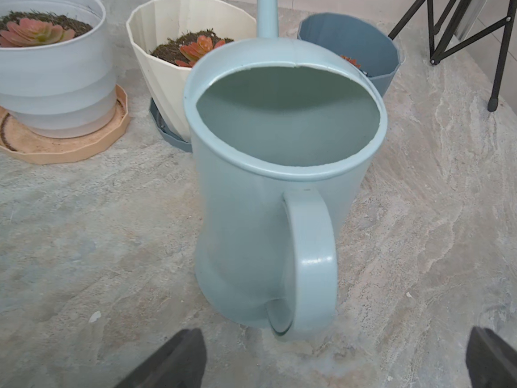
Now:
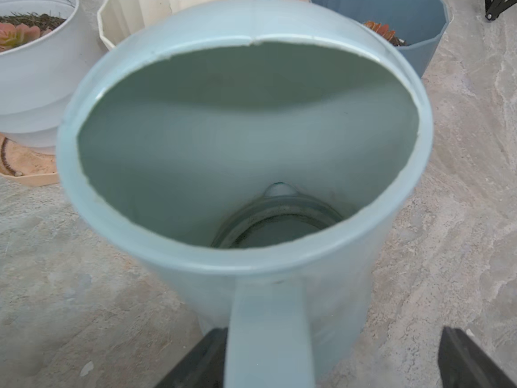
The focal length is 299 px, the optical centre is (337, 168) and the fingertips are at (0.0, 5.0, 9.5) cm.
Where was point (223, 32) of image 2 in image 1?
[280, 58]
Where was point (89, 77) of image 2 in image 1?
[192, 74]
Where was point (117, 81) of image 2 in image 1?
[217, 79]
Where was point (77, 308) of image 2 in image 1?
[84, 268]
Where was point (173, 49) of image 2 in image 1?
[253, 64]
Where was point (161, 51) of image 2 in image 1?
[246, 65]
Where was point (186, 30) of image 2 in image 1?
[257, 53]
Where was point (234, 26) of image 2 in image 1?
[285, 55]
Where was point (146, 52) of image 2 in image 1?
[236, 64]
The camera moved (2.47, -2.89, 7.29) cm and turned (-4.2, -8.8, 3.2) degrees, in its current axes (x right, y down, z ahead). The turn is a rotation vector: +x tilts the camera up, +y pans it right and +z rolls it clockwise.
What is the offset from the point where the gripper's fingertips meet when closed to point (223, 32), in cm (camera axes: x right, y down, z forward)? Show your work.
In image 1: (280, 58)
Lens distortion: small
Without the rotation = (280, 58) rotated by (4.2, 8.8, -3.2) degrees = (319, 37)
Parallax in x = 319 - 223 = 96 px
Pixels from centre = 319 - 337 = -18 px
Depth = (focal length × move right - pixels from centre × move ahead) / parallax = (299 × 2.47 - (-18) × 7.29) / 96 = (738.53 - (-131.22)) / 96 = 869.75 / 96 = 9.1 cm
Right of the camera ≈ -3.5 cm
Down from the camera ≈ -3.8 cm
Offset = (right, down, depth) - fingertips = (-3.5, -3.8, 9.1) - (0.0, 5.0, 9.5) = (-3.5, -8.8, -0.4) cm
Between the fingers? no
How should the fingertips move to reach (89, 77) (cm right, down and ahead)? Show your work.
In image 1: (192, 74)
Lens distortion: small
Without the rotation = (192, 74) rotated by (4.2, 8.8, -3.2) degrees = (237, 63)
Parallax in x = 237 - 89 = 148 px
Pixels from centre = 237 - 337 = -100 px
Depth = (focal length × move right - pixels from centre × move ahead) / parallax = (299 × 2.47 - (-100) × 7.29) / 148 = (738.53 - (-729)) / 148 = 1467.53 / 148 = 9.9 cm
Right of the camera = (x - centre x) × depth / focal length = (89 - 337) × 9.9 / 299 = -8.2 cm
Down from the camera = (y - centre y) × depth / focal length = (77 - 168) × 9.9 / 299 = -3.0 cm
Offset = (right, down, depth) - fingertips = (-8.2, -3.0, 9.9) - (0.0, 5.0, 9.5) = (-8.2, -8.0, 0.4) cm
Between the fingers? no
